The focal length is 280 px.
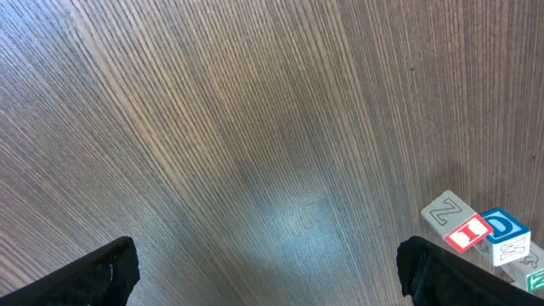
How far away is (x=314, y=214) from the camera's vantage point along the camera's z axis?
0.22 meters

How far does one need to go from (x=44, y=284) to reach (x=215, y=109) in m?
0.12

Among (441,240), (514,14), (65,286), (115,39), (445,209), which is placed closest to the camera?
(65,286)

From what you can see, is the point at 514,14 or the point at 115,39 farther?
the point at 514,14

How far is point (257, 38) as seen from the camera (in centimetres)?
15.3

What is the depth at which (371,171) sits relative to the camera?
20.4 cm

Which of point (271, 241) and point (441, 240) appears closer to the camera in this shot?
point (271, 241)

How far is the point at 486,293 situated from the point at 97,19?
0.611ft

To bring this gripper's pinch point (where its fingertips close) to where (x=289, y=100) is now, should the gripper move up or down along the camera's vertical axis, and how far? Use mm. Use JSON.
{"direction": "up", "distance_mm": 67}

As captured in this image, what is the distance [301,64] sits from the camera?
162 millimetres

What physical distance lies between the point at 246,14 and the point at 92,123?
4.32 inches

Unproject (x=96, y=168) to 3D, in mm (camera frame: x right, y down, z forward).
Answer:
(-113, 10, 175)

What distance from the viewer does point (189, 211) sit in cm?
19.9

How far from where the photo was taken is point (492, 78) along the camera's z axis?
18.2 centimetres

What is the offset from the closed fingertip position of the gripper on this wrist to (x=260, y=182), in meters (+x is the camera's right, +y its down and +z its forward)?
(-0.008, -0.014, 0.101)

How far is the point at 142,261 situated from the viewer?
0.22 m

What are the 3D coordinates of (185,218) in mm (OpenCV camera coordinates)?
(-64, 47, 202)

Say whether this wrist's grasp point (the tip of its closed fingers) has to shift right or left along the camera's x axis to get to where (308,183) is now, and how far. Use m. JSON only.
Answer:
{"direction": "right", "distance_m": 0.027}

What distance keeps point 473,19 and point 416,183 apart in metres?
0.12

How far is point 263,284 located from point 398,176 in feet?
0.48

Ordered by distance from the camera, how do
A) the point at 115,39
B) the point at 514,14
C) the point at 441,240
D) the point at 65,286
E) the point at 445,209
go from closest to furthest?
the point at 65,286 → the point at 115,39 → the point at 514,14 → the point at 445,209 → the point at 441,240

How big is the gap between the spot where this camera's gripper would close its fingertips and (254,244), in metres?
0.13

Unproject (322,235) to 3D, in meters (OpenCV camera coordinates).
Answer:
(0.040, 0.068, 0.228)

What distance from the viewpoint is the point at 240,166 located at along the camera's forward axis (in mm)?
188

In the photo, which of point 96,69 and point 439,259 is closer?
point 439,259

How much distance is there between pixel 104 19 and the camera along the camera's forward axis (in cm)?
13.9

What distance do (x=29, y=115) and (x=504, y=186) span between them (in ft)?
1.13
